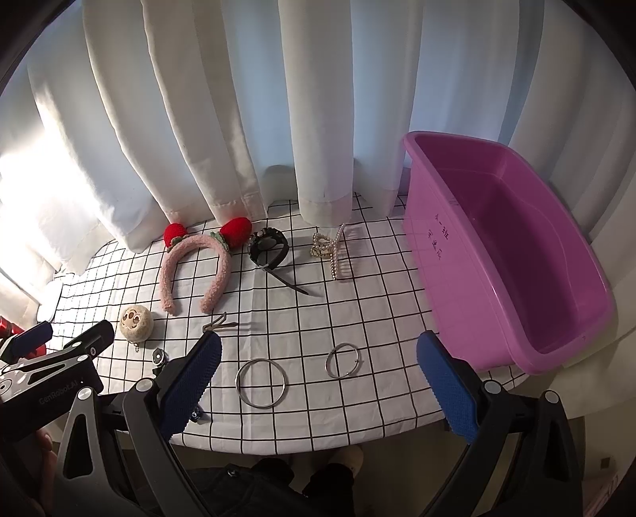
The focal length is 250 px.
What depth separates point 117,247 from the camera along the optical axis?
469 millimetres

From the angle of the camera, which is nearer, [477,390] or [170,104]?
[477,390]

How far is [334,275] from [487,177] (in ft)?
1.158

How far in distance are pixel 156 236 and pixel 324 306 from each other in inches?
16.31

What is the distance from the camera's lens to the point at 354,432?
26.4 cm

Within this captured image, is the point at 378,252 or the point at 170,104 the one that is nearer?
the point at 170,104

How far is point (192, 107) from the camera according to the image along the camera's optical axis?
243 mm

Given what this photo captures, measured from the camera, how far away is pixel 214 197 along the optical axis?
39.1 centimetres

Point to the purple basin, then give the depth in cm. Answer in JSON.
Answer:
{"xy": [469, 255], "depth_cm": 19.7}

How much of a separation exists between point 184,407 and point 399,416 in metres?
0.292

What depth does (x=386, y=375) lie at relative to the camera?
1.010 feet

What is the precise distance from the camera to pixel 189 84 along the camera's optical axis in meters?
0.214

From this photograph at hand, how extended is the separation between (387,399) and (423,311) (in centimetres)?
14.6

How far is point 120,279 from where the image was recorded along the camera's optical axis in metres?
0.417

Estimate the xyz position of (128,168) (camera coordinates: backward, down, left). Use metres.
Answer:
(-0.325, -0.192, 0.354)

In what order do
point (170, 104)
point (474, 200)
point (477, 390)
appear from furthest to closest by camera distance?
1. point (474, 200)
2. point (170, 104)
3. point (477, 390)

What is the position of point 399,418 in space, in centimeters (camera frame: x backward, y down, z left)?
(-26.9, 19.6, -10.7)

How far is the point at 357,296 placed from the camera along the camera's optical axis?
0.376 meters
